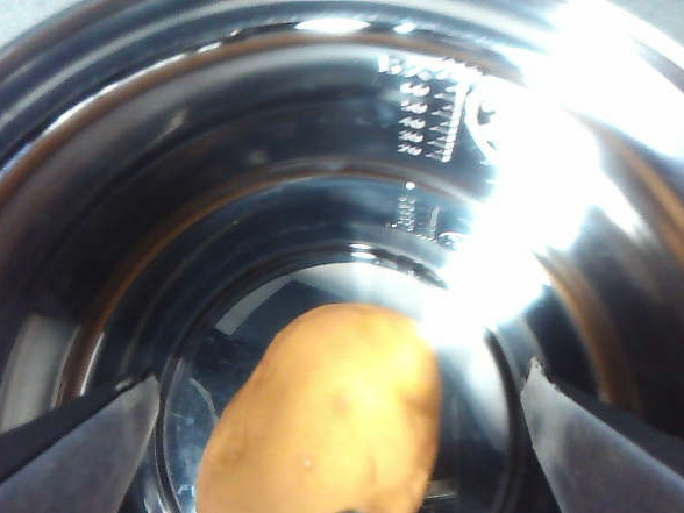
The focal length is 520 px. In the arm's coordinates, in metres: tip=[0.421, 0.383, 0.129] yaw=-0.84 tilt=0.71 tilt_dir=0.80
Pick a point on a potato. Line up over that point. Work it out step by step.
Potato: at (326, 435)
Where the gripper would land: (341, 378)
Offset right in the image ~ -0.004 m
Offset up in the image ~ -0.013 m
Image right, in the arm's axes = (cos(yaw), sin(yaw)) = (cos(-0.84), sin(-0.84)) = (0.667, -0.745)
Image up, in the arm's axes = (-sin(yaw), cos(yaw)) = (0.745, 0.667)
Move = offset right * image right + offset up * image up = -0.004 * (0.667, -0.745) + (-0.013) * (0.745, 0.667) = (-0.012, -0.006) m
New position = tip + move = (0.421, 0.383) + (-0.012, -0.006) = (0.409, 0.377) m
Distance to move = sqrt((-0.012)**2 + (-0.006)**2) = 0.013 m
Lined up before moving (within 0.02 m)? 0.013 < 0.02, so yes
